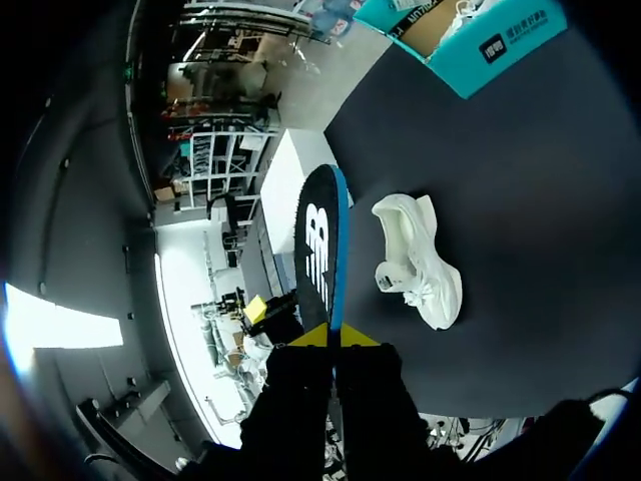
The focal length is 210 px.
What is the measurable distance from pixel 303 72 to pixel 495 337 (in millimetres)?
3285

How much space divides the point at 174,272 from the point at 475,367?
5.137m

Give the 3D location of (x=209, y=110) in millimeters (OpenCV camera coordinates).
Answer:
(-1993, -2171, 2395)

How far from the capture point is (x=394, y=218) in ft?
1.378

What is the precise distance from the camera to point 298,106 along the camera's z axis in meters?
2.371

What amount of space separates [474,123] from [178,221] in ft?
17.544

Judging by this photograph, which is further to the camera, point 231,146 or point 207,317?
point 231,146

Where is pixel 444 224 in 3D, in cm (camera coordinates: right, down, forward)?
(22.0, -4.4, 38.2)

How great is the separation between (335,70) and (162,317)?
522.4cm

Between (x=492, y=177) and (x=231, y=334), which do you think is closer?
(x=492, y=177)

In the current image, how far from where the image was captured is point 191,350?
336.8 centimetres

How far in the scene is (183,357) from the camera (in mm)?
3223

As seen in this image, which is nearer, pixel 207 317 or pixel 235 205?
pixel 207 317

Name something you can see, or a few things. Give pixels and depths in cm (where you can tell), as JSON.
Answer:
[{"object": "shoebox", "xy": [461, 41]}, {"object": "insole", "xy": [321, 252]}, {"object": "shoe", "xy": [416, 261], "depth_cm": 33.0}]

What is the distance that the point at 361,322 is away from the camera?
2.129ft

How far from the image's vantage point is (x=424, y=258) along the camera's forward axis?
0.337 meters

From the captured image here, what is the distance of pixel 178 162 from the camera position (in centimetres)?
265.8

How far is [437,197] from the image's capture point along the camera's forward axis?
38.5 cm
